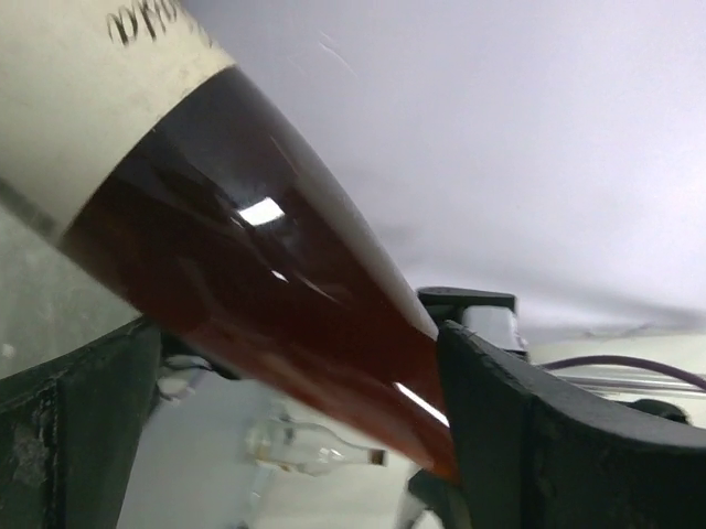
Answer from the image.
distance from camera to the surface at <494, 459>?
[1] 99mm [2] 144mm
[1]
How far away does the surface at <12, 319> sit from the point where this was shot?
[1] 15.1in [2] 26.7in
[1]
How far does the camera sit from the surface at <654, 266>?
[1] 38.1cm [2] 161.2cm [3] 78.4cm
[3]
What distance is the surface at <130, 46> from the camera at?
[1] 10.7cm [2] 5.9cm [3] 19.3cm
[1]
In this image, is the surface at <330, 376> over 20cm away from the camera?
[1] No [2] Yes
[1]
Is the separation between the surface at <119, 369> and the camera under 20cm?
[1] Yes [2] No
[1]
